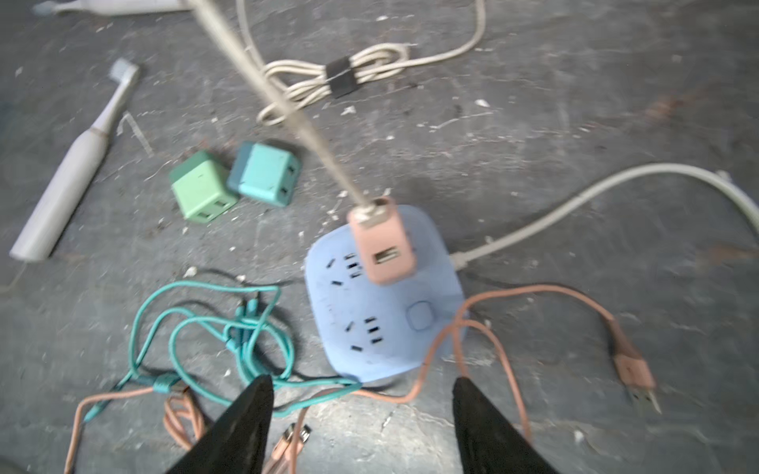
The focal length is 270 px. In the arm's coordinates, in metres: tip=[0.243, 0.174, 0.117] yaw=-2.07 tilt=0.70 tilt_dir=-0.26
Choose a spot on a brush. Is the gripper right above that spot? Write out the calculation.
Brush: pixel (61, 196)
Where the gripper would land: (390, 350)
Offset right in the picture ≈ -0.321 m
Offset up in the picture ≈ 0.118 m
Picture right, in the arm's axes = (cos(yaw), sin(yaw)) = (cos(-2.07), sin(-2.07)) = (-0.479, -0.878)
Picture up, in the arm's axes = (-sin(yaw), cos(yaw)) = (0.878, -0.479)
Move = offset right × picture right + offset up × picture up = -0.321 × (-0.479, -0.878) + 0.118 × (0.878, -0.479) = (0.257, 0.225) m
New position = tip + move = (0.243, 0.174) + (0.257, 0.225) = (0.500, 0.399) m
Distance to move = √(0.257² + 0.225²) = 0.342 m
Lined up (within 0.02 m)? 0.342 ≥ 0.02, so no
